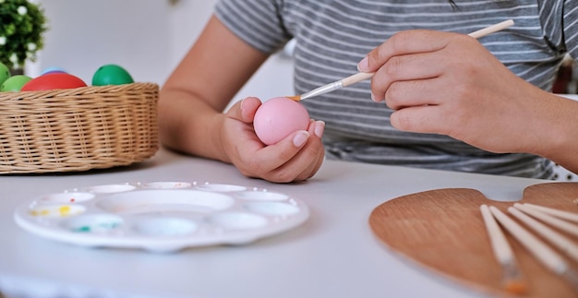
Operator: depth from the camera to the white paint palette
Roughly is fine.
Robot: 60 cm
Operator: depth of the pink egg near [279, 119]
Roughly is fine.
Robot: 76 cm
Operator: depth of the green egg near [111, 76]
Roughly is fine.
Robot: 92 cm
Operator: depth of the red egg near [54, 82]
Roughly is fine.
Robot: 81 cm
